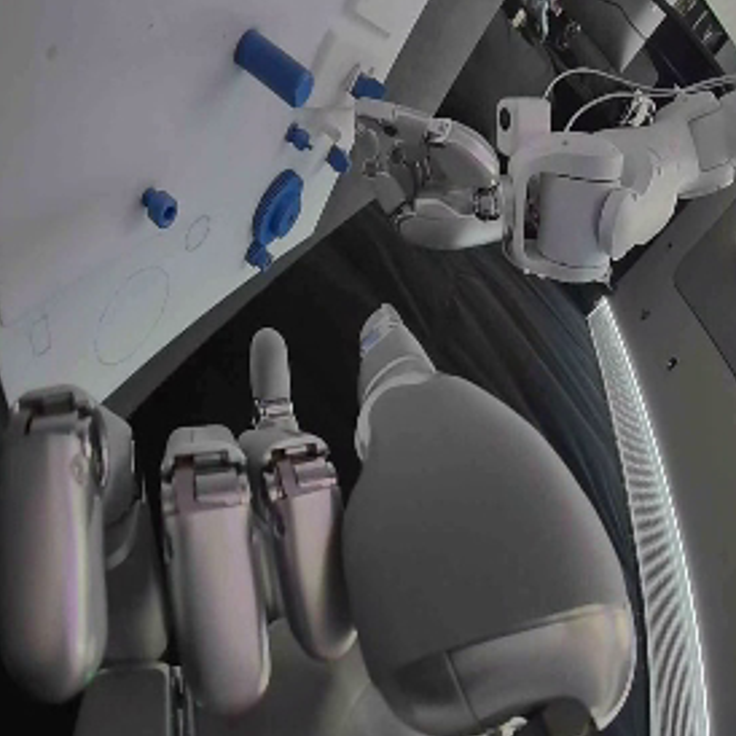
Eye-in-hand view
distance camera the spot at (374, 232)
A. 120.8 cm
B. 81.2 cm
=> A
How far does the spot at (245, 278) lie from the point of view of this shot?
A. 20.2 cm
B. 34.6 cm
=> B
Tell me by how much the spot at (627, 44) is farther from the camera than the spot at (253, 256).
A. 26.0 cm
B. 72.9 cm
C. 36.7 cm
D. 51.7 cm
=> B
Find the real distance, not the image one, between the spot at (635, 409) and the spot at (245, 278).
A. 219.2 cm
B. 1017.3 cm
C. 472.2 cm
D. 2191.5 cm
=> A
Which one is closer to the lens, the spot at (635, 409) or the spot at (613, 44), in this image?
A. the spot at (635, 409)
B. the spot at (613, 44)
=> B
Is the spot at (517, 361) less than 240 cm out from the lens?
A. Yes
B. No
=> A
